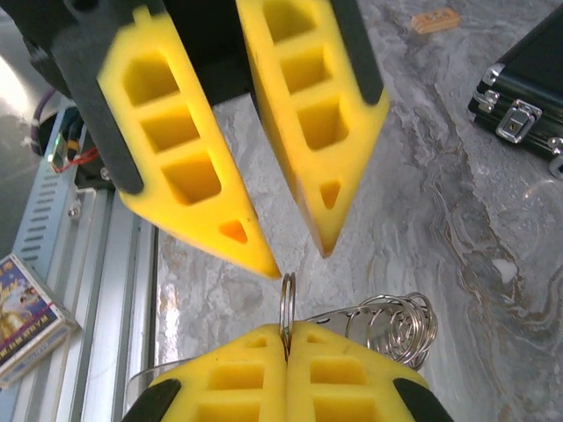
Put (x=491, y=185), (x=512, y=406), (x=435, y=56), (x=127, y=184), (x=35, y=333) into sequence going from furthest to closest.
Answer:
(x=435, y=56), (x=491, y=185), (x=35, y=333), (x=512, y=406), (x=127, y=184)

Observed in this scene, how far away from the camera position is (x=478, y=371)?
0.243 meters

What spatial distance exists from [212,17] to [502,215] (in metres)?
0.316

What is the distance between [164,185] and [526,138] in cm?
38.0

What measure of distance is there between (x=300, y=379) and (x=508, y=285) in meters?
0.282

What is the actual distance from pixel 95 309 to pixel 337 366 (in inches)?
10.76

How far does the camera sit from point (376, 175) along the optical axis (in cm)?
34.8

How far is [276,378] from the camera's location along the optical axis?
0.210 feet

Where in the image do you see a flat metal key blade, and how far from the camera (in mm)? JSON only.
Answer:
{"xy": [339, 318], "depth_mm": 256}

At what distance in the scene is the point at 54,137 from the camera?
0.406 meters

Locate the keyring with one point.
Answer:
[287, 299]

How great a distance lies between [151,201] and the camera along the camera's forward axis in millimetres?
75

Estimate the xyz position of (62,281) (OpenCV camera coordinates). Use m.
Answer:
(-0.193, 0.061, 0.297)

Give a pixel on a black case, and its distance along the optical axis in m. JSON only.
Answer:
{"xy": [528, 88], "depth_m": 0.315}

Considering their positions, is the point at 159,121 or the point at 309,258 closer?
the point at 159,121

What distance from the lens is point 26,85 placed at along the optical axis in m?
0.460

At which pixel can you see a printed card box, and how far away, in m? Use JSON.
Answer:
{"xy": [25, 317], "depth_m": 0.258}

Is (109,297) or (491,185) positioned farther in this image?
(491,185)

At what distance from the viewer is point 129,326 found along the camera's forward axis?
0.898 feet

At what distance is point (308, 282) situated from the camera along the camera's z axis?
0.287 meters

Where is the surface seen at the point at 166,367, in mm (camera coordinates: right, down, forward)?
(-86, 116, 254)
